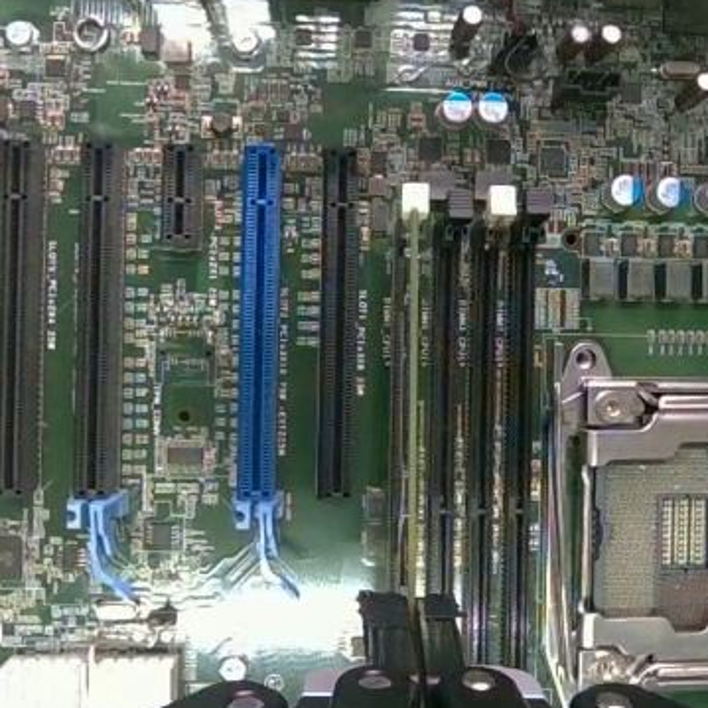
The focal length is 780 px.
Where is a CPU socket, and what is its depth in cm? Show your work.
Position in the image: (687, 563)
Opposite edges: (688, 686), (697, 379)
Size in the image = √((697 − 688)² + (686 − 379)²) = 307 px
Real size ≈ 8.4 cm
Depth = focal length × real size / size in the image = 780 × 8.4 / 307 = 21.3 cm
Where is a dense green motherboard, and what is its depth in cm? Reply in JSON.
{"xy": [683, 292], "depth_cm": 21.0}
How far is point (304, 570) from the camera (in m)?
0.21
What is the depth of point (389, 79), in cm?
21.1
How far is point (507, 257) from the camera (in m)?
0.21
